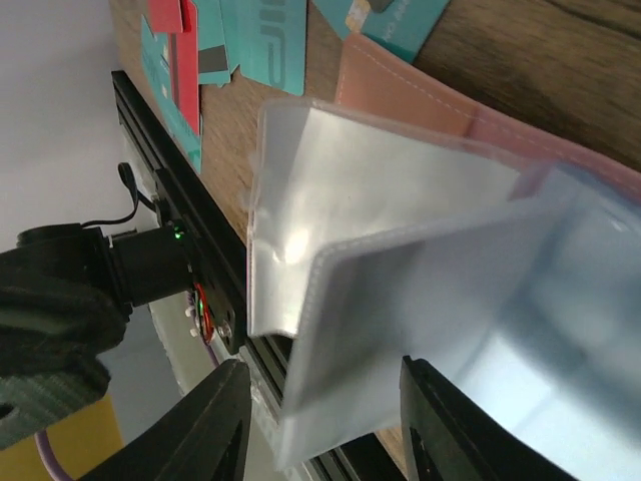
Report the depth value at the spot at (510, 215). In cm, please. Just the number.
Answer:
7.1
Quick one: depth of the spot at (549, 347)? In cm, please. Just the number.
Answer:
8.9
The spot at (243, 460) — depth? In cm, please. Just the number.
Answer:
9.1
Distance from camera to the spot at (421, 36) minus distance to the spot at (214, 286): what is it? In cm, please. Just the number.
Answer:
-21.0
